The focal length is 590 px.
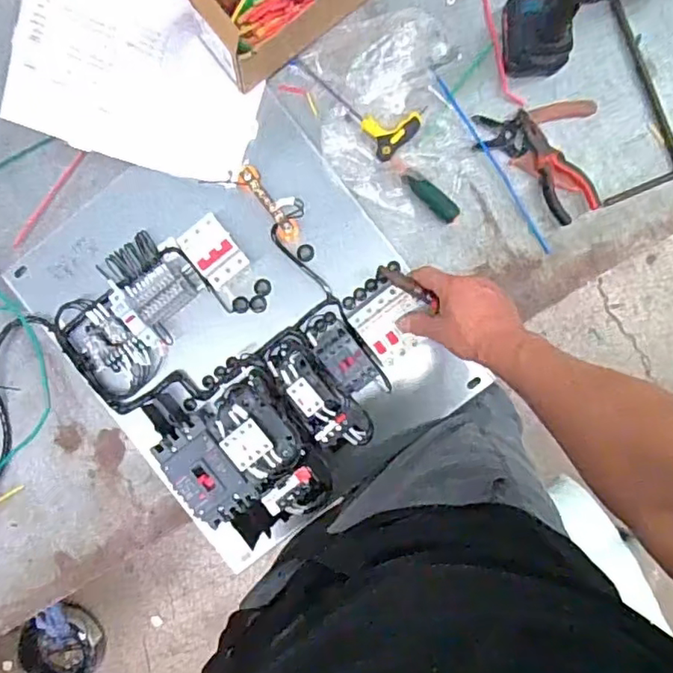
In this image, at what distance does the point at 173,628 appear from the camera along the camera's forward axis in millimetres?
1333

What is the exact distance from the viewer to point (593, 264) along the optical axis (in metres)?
0.768

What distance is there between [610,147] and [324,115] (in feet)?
1.170

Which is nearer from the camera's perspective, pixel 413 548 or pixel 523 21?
pixel 413 548

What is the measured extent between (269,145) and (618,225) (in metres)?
0.443

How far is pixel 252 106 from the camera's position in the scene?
0.763 meters

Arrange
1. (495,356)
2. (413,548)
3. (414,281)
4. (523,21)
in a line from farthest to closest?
(523,21), (414,281), (495,356), (413,548)

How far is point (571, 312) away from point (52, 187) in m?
1.088

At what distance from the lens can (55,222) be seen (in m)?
0.755

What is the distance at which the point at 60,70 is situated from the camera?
70.5 cm

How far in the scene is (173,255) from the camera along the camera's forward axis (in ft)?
2.447

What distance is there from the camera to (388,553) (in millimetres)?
456

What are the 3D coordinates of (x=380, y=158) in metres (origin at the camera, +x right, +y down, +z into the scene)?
(0.053, -0.218, 0.750)

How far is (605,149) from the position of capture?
2.522 ft

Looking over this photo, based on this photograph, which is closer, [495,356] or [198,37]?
[495,356]

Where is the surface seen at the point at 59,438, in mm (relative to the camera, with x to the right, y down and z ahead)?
(-371, 137, 755)

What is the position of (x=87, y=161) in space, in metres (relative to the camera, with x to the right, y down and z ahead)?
(-0.323, -0.225, 0.759)

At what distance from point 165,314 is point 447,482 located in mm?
397

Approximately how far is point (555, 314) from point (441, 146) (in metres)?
0.731

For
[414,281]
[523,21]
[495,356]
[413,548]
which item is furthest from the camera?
[523,21]

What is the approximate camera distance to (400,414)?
0.735 metres

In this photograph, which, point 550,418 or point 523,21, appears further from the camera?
point 523,21

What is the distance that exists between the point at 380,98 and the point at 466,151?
12.4 cm
